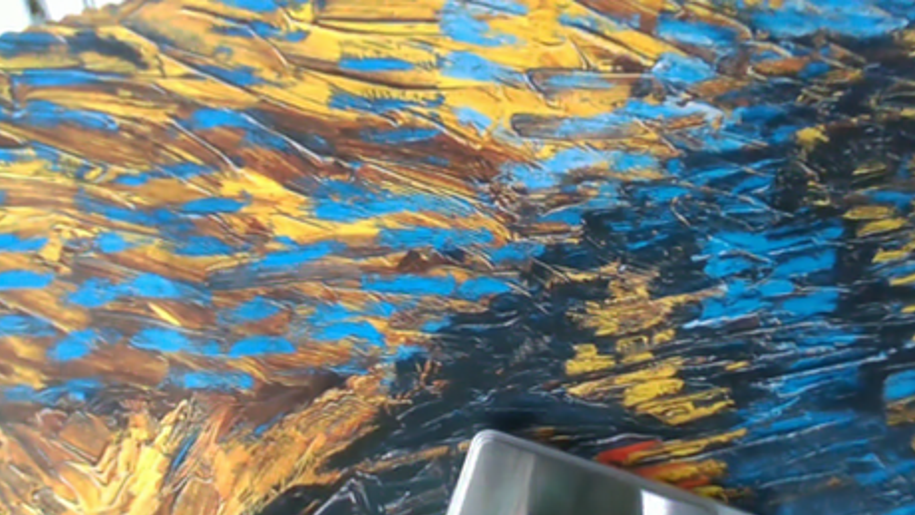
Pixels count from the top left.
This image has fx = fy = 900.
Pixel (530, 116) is zero centimetres above the tabletop.
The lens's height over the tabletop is thirty-six centimetres.
